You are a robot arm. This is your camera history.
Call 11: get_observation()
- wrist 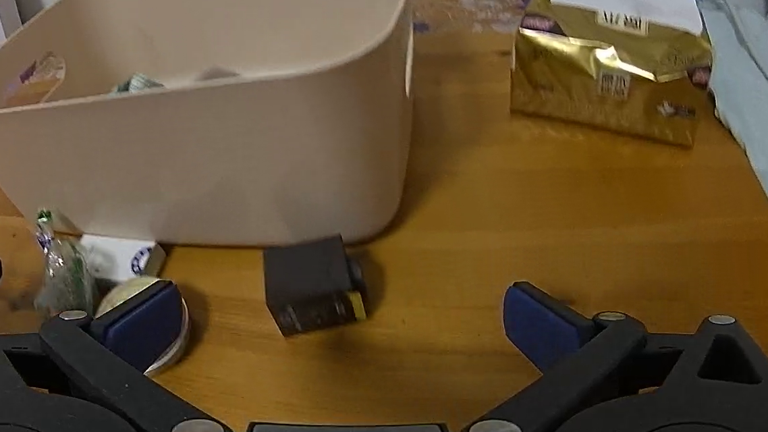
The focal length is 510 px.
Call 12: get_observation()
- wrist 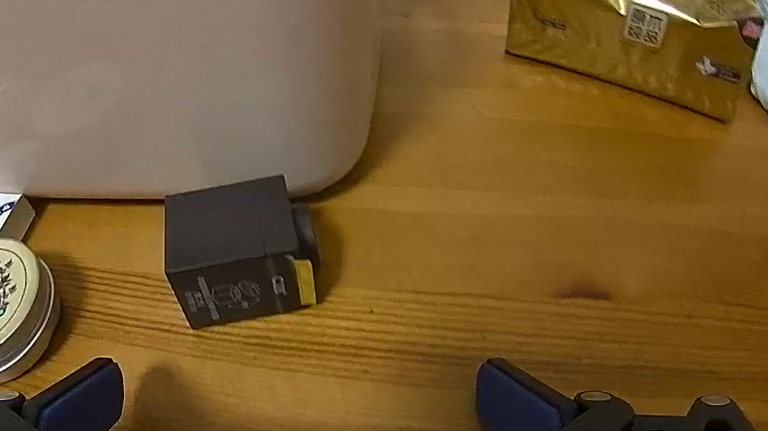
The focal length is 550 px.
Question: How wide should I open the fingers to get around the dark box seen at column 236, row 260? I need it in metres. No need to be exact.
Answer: ~0.05 metres.

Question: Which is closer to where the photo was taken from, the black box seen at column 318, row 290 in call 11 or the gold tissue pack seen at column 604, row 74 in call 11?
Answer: The black box.

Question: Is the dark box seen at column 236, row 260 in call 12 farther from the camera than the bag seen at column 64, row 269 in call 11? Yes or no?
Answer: No.

